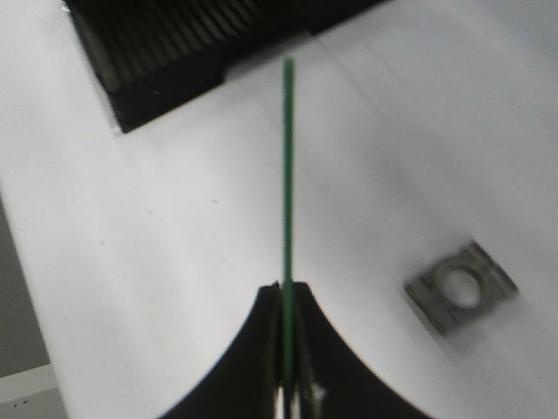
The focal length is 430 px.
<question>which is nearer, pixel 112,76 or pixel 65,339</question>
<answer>pixel 65,339</answer>
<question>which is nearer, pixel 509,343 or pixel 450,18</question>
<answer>pixel 509,343</answer>
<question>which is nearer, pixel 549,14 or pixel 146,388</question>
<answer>pixel 146,388</answer>
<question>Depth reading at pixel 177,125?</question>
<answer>approx. 0.350m</answer>
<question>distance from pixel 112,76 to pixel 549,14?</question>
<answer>approx. 0.356m</answer>
